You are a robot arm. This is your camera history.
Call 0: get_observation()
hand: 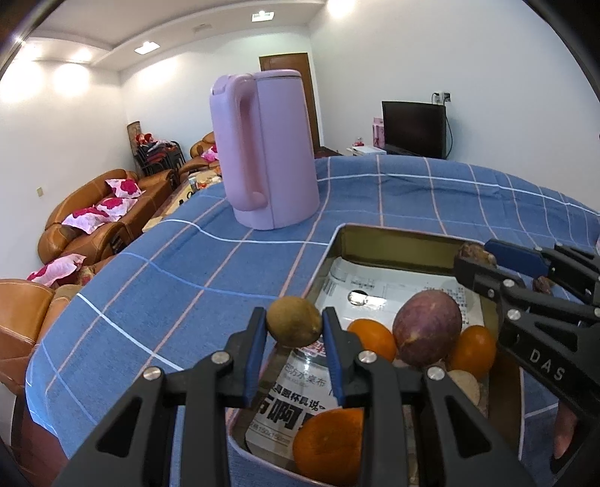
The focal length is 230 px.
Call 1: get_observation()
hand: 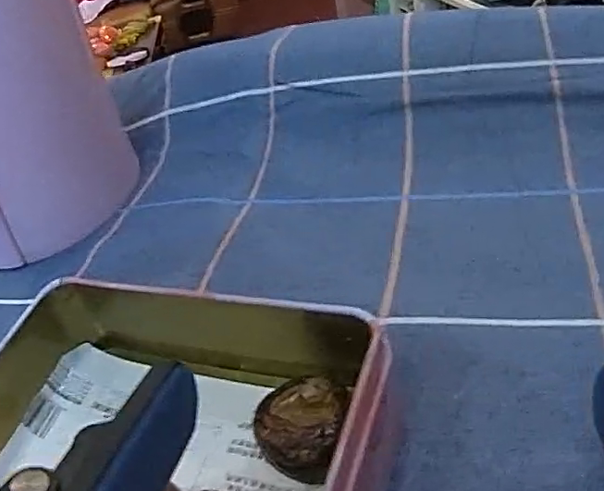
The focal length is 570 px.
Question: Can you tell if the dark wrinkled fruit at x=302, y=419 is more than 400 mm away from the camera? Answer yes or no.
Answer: no

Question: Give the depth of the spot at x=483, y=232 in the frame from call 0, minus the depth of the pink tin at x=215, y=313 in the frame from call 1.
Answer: 38 mm

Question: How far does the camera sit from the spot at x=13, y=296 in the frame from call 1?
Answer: 312 mm

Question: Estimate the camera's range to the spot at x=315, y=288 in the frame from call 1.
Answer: 257 mm

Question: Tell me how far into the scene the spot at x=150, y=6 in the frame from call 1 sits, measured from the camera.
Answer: 2880 mm

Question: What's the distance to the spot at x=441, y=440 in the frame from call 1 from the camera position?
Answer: 183 mm

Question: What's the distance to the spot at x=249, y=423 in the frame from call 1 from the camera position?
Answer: 206 mm

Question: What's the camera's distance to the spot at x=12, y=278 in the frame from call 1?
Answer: 327 mm

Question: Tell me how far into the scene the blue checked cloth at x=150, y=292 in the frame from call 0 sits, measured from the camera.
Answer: 216 mm

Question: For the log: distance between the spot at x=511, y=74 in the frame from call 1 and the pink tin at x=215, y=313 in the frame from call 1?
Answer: 224 mm

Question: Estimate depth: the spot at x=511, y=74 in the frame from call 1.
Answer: 306 mm

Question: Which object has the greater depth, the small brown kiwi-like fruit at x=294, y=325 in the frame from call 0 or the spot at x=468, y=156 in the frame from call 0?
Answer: the spot at x=468, y=156 in the frame from call 0

